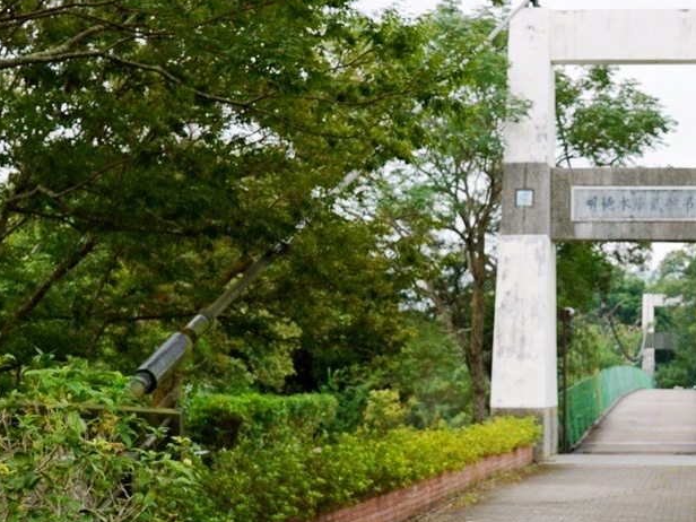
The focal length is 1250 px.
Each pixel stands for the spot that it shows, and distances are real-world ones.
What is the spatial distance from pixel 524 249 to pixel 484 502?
8.20 meters

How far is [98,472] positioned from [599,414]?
109 ft

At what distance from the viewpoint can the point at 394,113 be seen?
1053 cm

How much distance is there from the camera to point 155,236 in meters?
11.5

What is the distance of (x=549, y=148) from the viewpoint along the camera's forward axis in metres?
22.6

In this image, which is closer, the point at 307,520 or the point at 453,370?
the point at 307,520

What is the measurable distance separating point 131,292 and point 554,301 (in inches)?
430

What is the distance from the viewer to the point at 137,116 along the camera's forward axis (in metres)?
10.8

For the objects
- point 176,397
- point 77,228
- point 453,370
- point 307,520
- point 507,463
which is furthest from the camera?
point 453,370

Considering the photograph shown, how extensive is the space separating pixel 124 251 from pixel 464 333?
1558 cm

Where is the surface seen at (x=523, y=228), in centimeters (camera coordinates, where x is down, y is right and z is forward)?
(-59, 318, 2252)

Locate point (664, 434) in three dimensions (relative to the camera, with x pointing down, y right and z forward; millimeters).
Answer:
(4580, 8337, 32021)

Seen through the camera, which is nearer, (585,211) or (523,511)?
(523,511)

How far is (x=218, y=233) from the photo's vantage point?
11.5 m

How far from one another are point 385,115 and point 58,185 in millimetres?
2897

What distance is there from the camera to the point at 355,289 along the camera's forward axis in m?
14.9

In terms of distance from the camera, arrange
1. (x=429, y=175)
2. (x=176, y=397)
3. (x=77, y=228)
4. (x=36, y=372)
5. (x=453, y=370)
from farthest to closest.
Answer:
1. (x=453, y=370)
2. (x=429, y=175)
3. (x=176, y=397)
4. (x=77, y=228)
5. (x=36, y=372)

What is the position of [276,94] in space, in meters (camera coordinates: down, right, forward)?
(-1.21, -0.50, 9.42)

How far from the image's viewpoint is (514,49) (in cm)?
2277

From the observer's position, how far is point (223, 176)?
11.2 metres

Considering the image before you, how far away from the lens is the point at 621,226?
73.8 ft

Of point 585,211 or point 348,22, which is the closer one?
point 348,22

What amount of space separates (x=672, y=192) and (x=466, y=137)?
3.92 m
